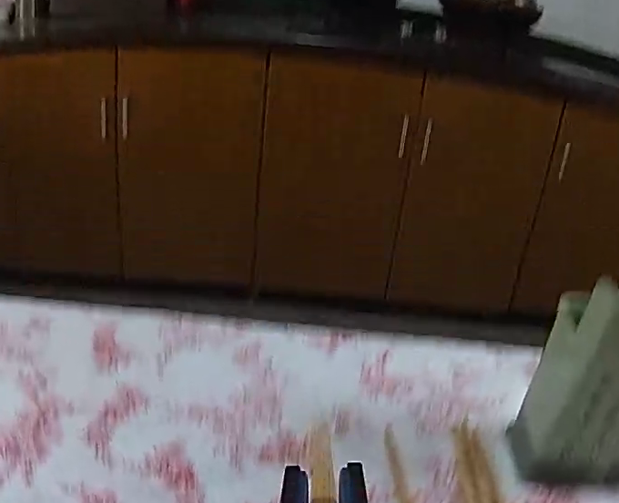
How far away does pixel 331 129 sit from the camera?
4.533 feet

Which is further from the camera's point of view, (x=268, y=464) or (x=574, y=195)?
(x=574, y=195)

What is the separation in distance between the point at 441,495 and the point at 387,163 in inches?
46.51

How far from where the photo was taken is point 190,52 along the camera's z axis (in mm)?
1293

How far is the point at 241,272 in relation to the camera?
1568 millimetres

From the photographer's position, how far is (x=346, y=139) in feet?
4.560

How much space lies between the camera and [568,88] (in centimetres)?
130.4

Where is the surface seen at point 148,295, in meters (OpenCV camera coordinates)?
(-0.469, 0.120, 1.593)

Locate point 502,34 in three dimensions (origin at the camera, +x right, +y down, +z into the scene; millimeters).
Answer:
(543, -646, 1480)

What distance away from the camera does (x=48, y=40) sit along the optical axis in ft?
4.171

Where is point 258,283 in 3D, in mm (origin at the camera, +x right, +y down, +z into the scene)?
(-143, 90, 1585)

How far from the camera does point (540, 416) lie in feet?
1.011

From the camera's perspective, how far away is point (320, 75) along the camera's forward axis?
4.332 feet

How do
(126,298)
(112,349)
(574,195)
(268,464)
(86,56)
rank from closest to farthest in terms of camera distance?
1. (268,464)
2. (112,349)
3. (86,56)
4. (574,195)
5. (126,298)

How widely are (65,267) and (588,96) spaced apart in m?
1.533

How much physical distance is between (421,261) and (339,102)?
49.6cm

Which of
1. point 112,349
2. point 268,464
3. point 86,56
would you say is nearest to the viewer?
point 268,464

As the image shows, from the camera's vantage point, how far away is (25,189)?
1.448m

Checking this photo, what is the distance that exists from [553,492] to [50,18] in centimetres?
196.0

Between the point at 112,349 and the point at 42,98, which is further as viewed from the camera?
the point at 42,98

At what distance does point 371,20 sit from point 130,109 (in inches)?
27.34

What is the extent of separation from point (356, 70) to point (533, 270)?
0.757 meters
